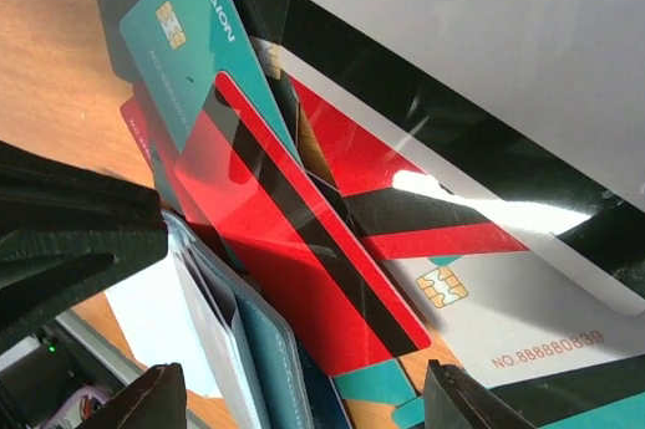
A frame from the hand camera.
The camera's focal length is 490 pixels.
<question>In the image, to move the thin credit card at (x=257, y=195) to the teal card at (x=184, y=34), is the direction down or up?
a) down
b) up</question>
<answer>b</answer>
<question>Keeping the gripper fixed, which way in the image must the teal card at (x=184, y=34) be moved to line up with it: left or right?
a) right
b) left</question>
<answer>a</answer>
<question>The gripper should line up with the thin credit card at (x=257, y=195); which way should it move sideways?
a) right
b) left</question>
<answer>b</answer>
